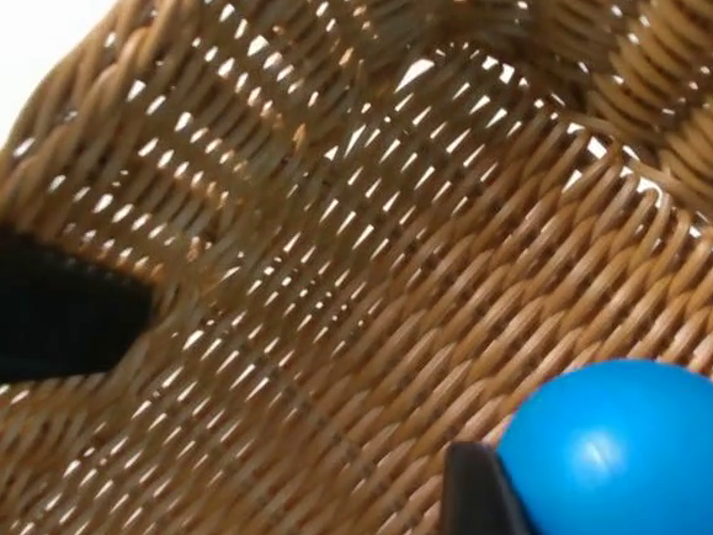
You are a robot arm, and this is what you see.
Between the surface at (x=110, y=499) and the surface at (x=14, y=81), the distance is 0.18 m.
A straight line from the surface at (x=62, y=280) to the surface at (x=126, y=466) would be 0.10 m long.
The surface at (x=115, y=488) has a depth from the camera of 0.24 m.
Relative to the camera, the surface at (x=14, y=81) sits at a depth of 0.31 m.
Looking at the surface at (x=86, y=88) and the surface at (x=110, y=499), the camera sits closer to the surface at (x=86, y=88).
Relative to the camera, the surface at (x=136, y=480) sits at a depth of 0.25 m.
